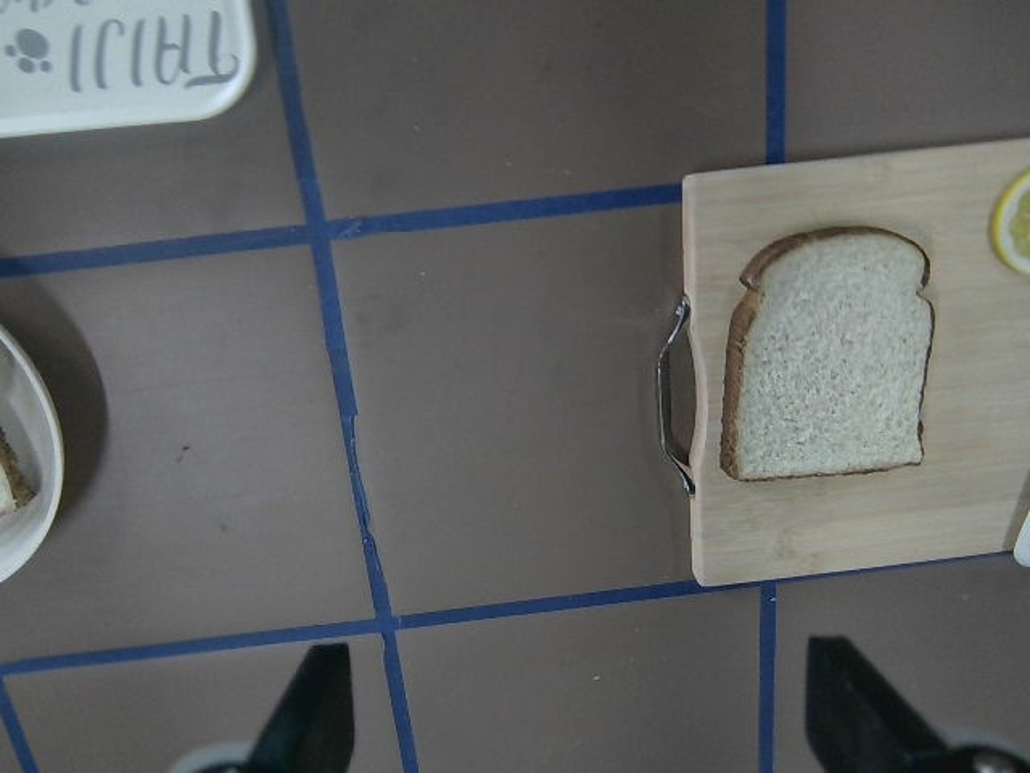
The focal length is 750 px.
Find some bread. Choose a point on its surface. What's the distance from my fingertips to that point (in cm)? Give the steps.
Where the fingertips would meet: pixel (573, 656), depth ≈ 16.0 cm
Bread: pixel (831, 326), depth ≈ 38.4 cm
Ahead = object depth - fingertip depth = 38.4 - 16.0 = 22.4 cm
Right of the fingertips ≈ 14.9 cm
Down from the fingertips ≈ -8.9 cm
Total distance = √(ahead² + right² + down²) = √(22.4² + 14.9² + (-8.9)²) = 28.3 cm
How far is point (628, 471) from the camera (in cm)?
43.3
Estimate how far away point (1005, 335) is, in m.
0.403
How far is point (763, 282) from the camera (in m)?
0.373
